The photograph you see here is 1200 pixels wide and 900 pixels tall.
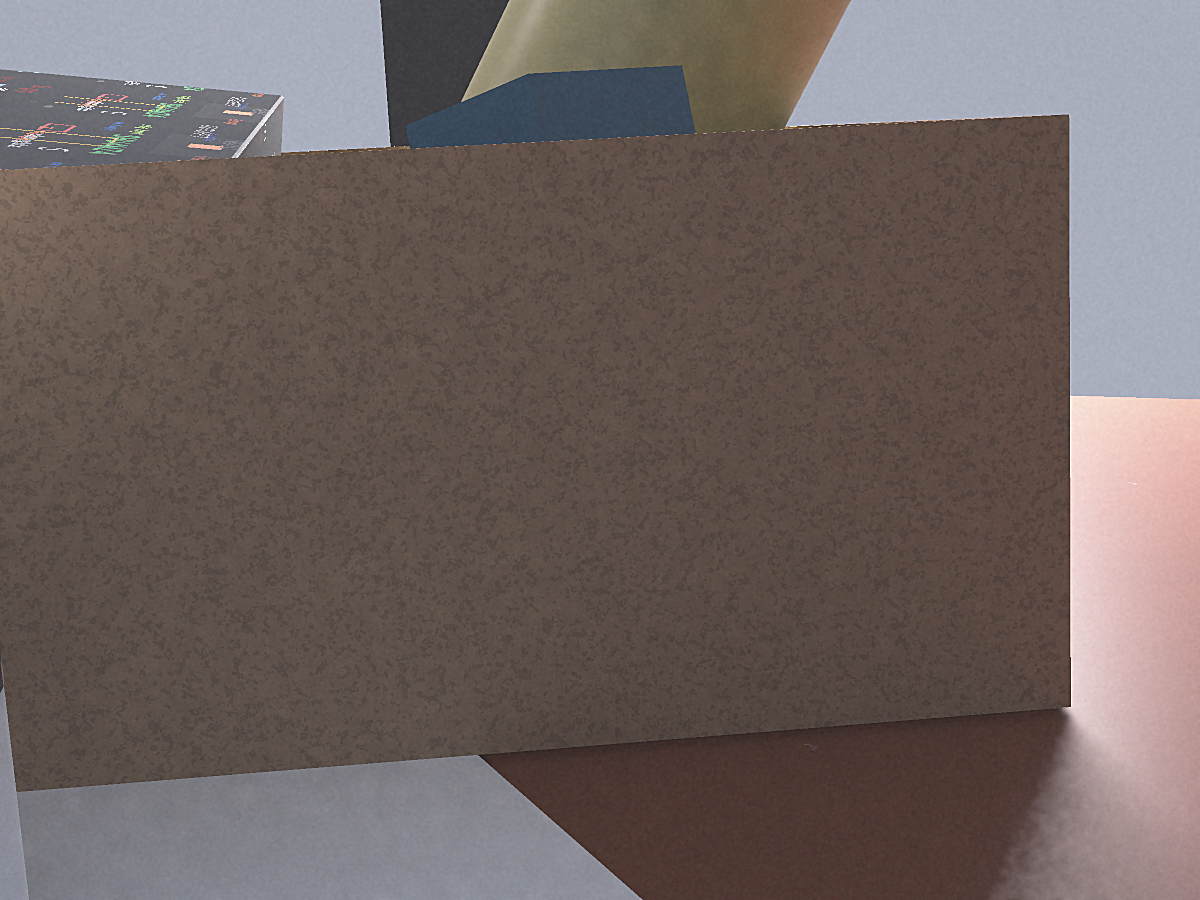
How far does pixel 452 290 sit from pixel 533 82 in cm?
6.9

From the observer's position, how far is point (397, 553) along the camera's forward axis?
1.115 ft

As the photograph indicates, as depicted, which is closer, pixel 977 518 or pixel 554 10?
pixel 977 518

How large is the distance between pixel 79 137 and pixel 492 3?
130.72 inches

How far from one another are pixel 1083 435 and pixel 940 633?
1.084 feet

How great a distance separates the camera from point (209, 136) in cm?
45.3

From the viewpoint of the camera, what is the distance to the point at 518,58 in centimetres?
49.2

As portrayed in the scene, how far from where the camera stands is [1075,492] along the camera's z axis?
563mm

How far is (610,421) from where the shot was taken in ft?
1.113

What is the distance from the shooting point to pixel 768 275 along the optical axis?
0.337m

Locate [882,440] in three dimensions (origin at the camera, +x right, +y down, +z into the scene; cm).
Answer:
(5.6, -0.2, 34.5)

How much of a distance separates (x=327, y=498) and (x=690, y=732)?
0.087 metres

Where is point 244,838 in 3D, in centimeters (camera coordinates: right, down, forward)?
(-6.4, 7.0, 31.2)

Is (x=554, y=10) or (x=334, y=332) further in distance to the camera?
(x=554, y=10)

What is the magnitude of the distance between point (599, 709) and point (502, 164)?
10.9 cm

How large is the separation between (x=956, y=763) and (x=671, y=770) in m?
0.055

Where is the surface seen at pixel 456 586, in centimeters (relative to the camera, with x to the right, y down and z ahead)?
(-2.8, 2.7, 34.2)

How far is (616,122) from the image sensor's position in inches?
15.48

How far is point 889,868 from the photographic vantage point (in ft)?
0.945

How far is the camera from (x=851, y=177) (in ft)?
1.100
